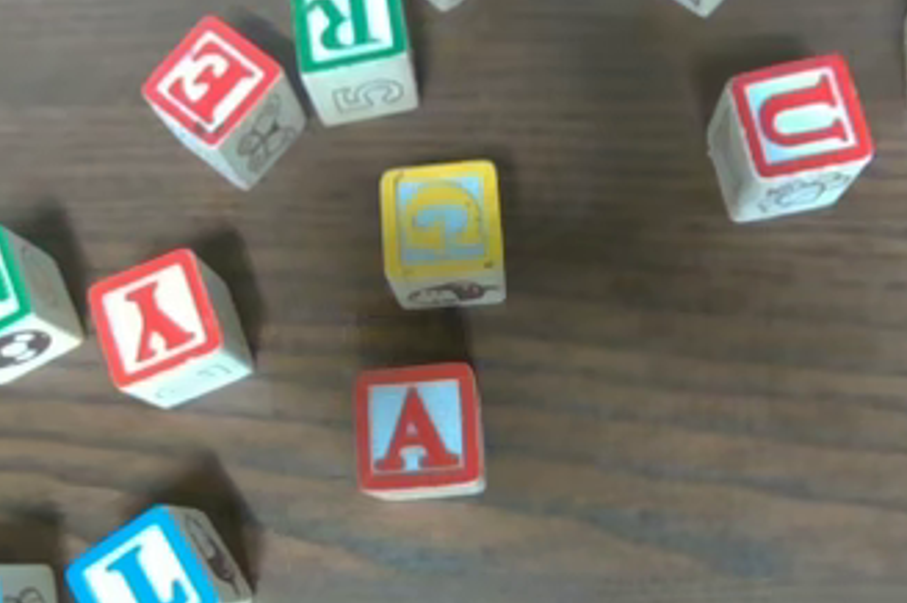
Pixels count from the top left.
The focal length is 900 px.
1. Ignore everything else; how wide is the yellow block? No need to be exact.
Approximately 3 cm.
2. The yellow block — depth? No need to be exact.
About 23 cm.
